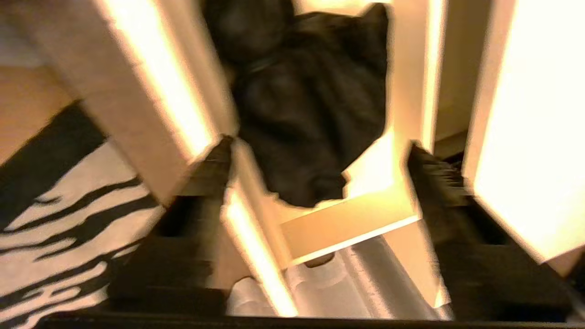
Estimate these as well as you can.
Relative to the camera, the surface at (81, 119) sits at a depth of fifty-four centimetres.
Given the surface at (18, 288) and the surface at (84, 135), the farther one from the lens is the surface at (18, 288).
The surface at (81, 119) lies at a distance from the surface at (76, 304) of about fifty-six centimetres.
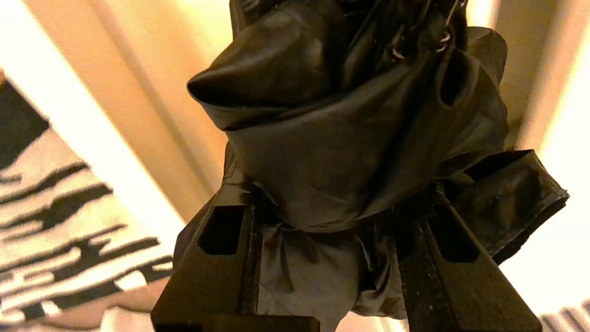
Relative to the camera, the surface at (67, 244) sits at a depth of seventy-three centimetres.
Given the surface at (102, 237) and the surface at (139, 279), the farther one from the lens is the surface at (139, 279).
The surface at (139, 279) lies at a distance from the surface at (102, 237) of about eighteen centimetres.
